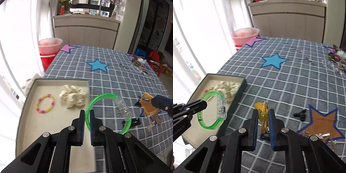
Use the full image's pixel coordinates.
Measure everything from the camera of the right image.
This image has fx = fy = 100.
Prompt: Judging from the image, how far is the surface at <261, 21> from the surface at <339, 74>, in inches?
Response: 57.0 inches

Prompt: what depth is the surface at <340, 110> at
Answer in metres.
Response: 0.214 metres

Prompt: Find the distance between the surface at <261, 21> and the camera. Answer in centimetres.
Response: 129.2 centimetres

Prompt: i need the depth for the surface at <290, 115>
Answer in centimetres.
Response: 24.7 centimetres

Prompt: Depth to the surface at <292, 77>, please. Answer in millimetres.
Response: 337 millimetres

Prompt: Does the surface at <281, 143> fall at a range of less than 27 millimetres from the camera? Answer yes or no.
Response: No

